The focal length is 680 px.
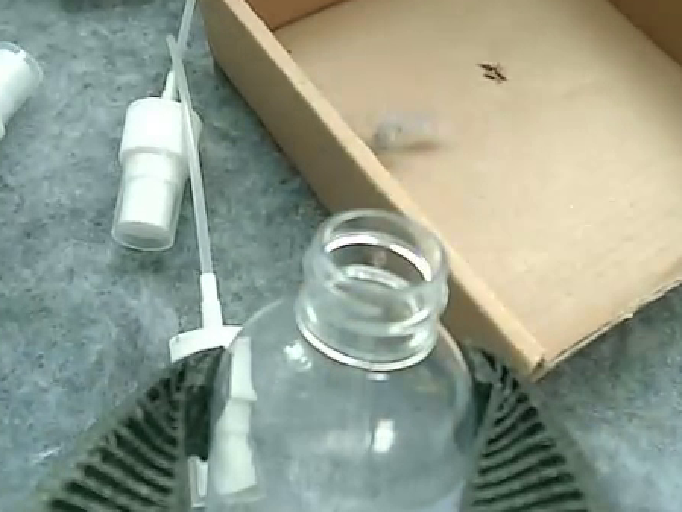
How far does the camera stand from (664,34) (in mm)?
258

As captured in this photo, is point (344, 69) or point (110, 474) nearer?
point (110, 474)

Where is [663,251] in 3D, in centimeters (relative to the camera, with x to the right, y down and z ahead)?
(10.3, -0.2, 22.1)

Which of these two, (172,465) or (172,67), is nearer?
(172,465)

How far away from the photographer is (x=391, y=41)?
25.2cm

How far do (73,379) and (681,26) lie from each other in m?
0.24

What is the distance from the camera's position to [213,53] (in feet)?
0.77

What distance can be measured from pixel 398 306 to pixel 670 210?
6.54 inches

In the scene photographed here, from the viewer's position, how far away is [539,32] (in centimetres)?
26.1

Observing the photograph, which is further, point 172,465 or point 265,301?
point 265,301

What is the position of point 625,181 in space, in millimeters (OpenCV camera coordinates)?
(96, -25, 232)

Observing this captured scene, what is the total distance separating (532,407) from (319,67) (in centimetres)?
17.0

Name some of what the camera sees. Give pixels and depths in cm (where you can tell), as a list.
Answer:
- empty cardboard box [561,126]: 24.1 cm
- upright clear bottle [356,430]

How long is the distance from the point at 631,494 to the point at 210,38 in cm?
18.8

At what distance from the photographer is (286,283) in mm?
205

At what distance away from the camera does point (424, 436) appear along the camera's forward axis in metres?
0.10

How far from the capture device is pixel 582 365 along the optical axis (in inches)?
7.91

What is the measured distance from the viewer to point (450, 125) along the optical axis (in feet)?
0.78
